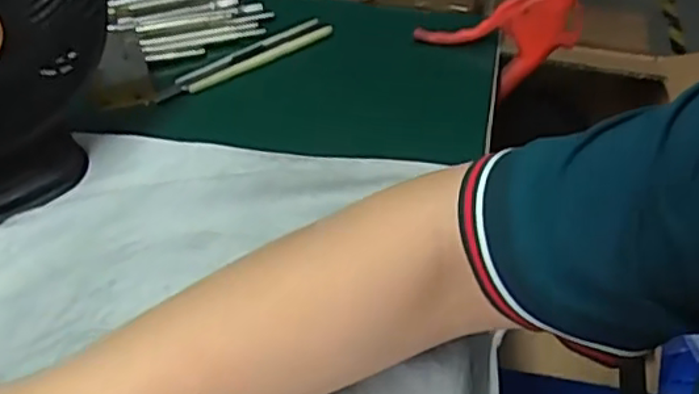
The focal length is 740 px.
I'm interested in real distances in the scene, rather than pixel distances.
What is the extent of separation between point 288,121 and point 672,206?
39.0 cm

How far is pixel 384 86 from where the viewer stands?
2.028ft

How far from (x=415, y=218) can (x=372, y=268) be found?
27 millimetres

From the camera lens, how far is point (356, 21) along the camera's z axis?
620 mm

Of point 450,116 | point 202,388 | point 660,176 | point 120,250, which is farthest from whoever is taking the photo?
point 450,116

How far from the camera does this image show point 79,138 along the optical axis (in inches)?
20.44

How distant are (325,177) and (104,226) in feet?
0.423

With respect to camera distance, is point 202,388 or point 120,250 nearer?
point 202,388

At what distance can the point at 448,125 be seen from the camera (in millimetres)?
624

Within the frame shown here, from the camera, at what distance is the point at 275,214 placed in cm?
44.5

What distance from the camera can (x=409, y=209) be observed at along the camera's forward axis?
30.1 centimetres

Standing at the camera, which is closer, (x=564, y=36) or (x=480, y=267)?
(x=480, y=267)

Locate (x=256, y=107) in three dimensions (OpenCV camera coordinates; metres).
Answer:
(-0.067, -0.067, 0.574)

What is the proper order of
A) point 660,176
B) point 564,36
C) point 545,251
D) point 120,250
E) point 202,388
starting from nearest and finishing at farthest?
point 660,176
point 545,251
point 202,388
point 120,250
point 564,36

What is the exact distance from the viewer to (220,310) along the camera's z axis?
0.302m

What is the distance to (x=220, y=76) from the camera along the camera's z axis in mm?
557

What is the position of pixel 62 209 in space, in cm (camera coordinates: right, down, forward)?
(-16.3, 0.8, 45.3)

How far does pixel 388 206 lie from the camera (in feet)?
1.005

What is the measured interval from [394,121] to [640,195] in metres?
0.392

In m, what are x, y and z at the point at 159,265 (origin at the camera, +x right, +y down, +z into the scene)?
(-0.104, 0.039, 0.426)

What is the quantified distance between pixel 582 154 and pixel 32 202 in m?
0.346

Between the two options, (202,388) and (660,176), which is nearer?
(660,176)

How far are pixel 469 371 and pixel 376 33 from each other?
328 mm
